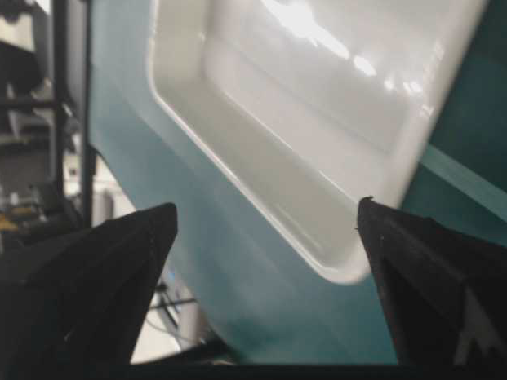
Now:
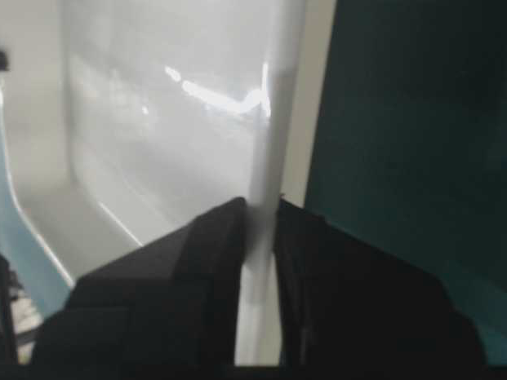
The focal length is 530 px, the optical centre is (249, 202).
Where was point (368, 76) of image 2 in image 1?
out of view
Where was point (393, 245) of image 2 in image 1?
out of view
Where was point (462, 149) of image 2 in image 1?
out of view
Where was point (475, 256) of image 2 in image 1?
out of view
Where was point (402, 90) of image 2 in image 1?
out of view
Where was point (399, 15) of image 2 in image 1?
out of view
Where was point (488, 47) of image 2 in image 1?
out of view
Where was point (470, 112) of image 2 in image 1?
out of view
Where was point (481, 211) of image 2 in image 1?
out of view
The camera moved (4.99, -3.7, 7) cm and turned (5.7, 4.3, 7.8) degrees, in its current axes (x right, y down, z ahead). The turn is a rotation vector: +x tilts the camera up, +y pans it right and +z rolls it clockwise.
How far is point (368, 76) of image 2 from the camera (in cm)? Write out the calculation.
Same point in image 1: out of view, so can't triangulate
Depth by eye ~ 15.8 cm
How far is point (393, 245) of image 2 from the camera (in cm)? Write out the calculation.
Same point in image 1: out of view, so can't triangulate
Depth by eye ~ 16.4 cm
